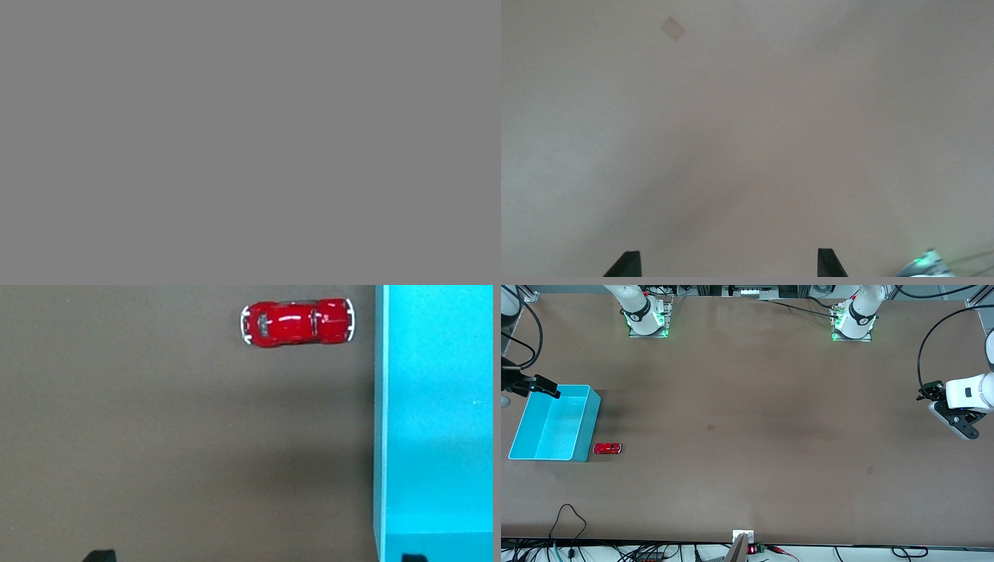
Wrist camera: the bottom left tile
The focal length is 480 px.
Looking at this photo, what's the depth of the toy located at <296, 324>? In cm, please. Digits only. 47.6
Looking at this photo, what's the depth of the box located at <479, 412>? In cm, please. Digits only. 52.8
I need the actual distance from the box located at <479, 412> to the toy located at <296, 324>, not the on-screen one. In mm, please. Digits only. 226
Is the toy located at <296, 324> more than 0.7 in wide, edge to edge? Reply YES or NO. YES
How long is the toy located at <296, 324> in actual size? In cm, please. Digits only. 11.5
